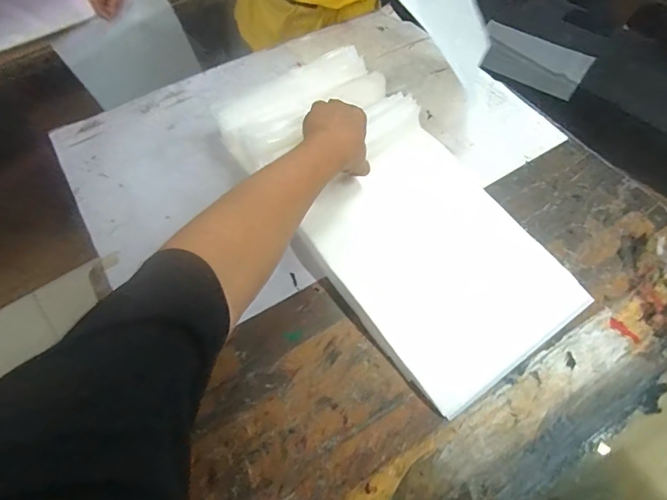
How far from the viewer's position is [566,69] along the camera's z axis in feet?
4.456

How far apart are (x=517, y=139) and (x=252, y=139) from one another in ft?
1.382

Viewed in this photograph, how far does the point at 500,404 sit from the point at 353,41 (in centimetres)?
67.3

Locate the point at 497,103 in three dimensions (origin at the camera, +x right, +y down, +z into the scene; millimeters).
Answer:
(276, -248, 752)

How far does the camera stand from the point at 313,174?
45.5 centimetres

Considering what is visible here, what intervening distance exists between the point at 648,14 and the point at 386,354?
166.9 cm

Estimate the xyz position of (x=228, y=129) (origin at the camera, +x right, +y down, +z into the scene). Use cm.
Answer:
(-15.2, -17.4, 63.7)

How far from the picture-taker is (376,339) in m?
0.539

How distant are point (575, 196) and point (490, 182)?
0.409 feet

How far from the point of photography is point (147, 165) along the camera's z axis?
2.187ft

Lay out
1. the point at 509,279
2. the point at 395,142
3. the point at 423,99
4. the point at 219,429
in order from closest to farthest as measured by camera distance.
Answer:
the point at 219,429, the point at 509,279, the point at 395,142, the point at 423,99

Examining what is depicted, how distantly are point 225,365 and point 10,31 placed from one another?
1350 millimetres

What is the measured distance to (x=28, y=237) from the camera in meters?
1.566

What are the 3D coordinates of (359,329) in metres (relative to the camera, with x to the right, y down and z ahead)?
(0.031, 0.097, 0.545)

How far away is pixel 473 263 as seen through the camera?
2.010 ft

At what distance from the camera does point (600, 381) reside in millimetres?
519

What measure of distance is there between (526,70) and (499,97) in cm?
66.8

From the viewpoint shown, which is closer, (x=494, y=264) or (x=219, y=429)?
(x=219, y=429)

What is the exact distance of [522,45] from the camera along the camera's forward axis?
55.97 inches

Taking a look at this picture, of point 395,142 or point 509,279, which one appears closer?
point 509,279

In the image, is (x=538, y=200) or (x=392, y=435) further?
(x=538, y=200)

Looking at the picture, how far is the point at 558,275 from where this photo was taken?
1.927 ft

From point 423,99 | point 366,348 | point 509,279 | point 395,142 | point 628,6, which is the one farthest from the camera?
point 628,6
